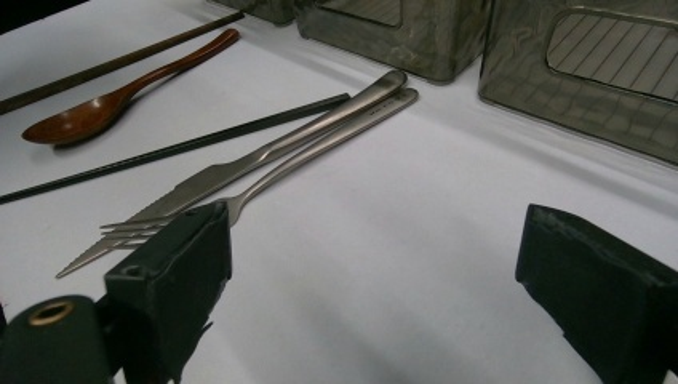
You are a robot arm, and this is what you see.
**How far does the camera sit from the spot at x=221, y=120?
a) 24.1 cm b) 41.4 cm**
a

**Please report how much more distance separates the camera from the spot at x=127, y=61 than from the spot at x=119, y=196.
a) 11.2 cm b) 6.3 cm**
a

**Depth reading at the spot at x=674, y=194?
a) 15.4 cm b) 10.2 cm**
a

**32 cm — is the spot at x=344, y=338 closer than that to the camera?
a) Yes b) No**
a

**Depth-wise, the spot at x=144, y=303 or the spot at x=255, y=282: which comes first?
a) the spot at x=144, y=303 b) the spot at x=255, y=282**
a

